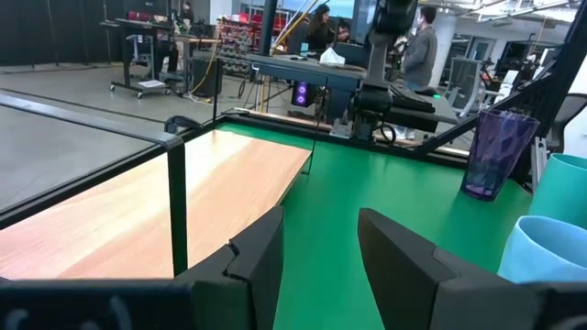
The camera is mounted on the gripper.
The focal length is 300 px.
For the arm to point straight at the blue mug at (545,252), its up/down shift in the gripper's own frame is 9.3 centimeters down.
Lining my fingers up with the blue mug at (545,252) takes a sideways move of 19.5 centimeters to the right.
Compared with the fingertips, the teal cup at (559,202) sits off to the side by 32.1 centimeters to the right.
The remaining forward travel before the fingers are even with the teal cup at (559,202) is 23.8 centimeters.
